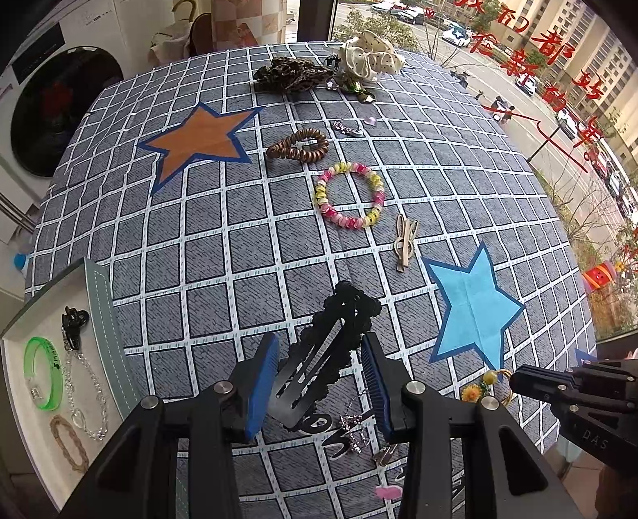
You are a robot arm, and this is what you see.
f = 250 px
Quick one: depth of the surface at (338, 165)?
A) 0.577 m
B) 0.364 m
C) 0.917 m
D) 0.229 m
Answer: D
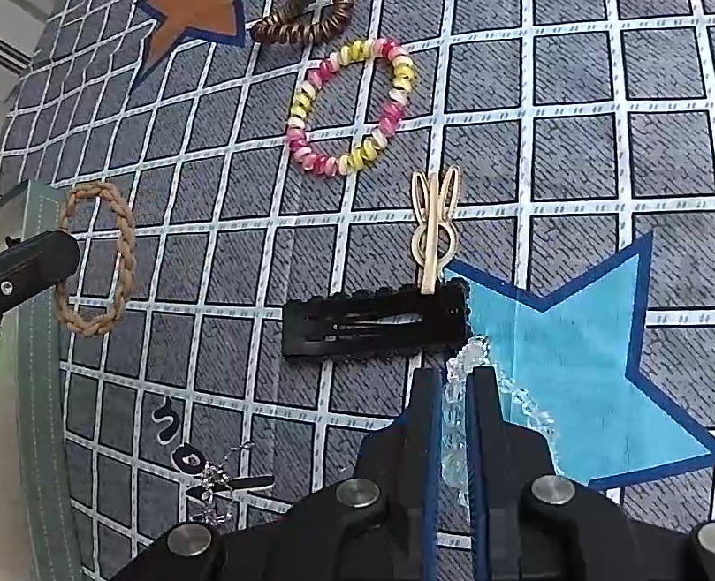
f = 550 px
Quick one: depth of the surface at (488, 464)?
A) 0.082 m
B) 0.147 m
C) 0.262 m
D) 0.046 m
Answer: A
